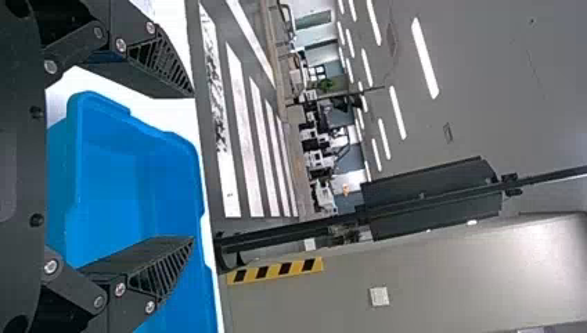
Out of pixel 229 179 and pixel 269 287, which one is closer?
pixel 269 287

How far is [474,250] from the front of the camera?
2.187 metres

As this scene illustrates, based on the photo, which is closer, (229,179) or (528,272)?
(528,272)

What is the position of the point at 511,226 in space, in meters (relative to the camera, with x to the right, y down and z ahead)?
(1.555, 0.450, 2.173)

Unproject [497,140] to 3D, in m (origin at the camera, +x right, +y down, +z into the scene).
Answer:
(2.076, -0.253, 3.106)

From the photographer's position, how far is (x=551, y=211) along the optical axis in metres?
2.470

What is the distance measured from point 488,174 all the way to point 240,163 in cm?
240.6

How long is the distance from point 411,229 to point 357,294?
2.820ft

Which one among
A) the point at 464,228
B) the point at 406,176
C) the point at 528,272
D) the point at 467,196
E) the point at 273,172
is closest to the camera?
the point at 467,196

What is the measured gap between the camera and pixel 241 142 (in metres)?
3.597

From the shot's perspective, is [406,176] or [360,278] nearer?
[406,176]

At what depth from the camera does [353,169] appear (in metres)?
9.561

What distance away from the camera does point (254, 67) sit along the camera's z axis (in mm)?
5236

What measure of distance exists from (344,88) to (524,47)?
588.3 cm

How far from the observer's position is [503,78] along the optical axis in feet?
9.224

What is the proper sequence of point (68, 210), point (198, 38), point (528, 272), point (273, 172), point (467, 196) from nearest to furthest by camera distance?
point (68, 210) → point (467, 196) → point (528, 272) → point (198, 38) → point (273, 172)

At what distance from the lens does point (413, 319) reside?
217.8 centimetres

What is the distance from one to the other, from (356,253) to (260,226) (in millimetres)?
1678

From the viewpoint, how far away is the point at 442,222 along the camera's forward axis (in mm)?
1682

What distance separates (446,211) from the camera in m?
1.651

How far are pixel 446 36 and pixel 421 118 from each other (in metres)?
1.737

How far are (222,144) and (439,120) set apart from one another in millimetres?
3304

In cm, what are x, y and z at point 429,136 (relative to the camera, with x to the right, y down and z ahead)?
(221.0, -47.8, 503.7)
